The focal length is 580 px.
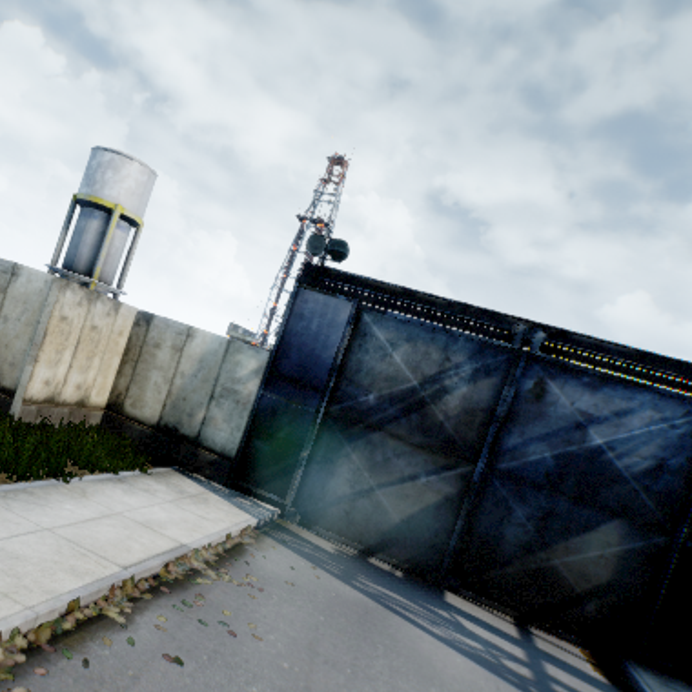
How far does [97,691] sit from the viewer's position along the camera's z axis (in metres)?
4.92

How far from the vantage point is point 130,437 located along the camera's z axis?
591 inches

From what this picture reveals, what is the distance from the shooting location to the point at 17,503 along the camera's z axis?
800 centimetres

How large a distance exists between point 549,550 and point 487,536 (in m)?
1.24

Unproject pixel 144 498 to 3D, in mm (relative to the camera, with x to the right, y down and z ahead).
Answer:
(-3938, 2998, 10767)

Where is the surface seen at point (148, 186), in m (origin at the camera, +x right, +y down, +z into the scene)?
(-12.14, -9.63, 34.65)

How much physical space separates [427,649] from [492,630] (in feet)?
9.37

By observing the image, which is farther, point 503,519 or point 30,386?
point 503,519

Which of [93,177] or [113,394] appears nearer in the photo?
[113,394]

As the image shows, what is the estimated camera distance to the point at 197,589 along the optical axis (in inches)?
316

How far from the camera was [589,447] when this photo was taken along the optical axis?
13.3 m

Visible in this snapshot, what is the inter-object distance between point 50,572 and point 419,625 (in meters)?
6.51

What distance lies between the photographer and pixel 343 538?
45.5 feet

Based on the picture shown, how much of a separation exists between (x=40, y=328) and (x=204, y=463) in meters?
5.24

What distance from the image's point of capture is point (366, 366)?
14377 millimetres

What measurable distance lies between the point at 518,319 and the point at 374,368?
3.43 meters

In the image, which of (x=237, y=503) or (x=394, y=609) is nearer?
(x=394, y=609)

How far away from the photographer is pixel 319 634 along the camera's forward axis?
815cm

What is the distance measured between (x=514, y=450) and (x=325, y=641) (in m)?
7.06

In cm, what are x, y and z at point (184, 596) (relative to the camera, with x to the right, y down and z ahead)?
(-223, 348, 762)

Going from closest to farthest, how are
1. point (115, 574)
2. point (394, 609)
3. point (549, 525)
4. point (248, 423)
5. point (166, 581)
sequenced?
point (115, 574) < point (166, 581) < point (394, 609) < point (549, 525) < point (248, 423)

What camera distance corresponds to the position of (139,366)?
15314mm

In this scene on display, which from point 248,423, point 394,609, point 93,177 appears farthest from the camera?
point 93,177
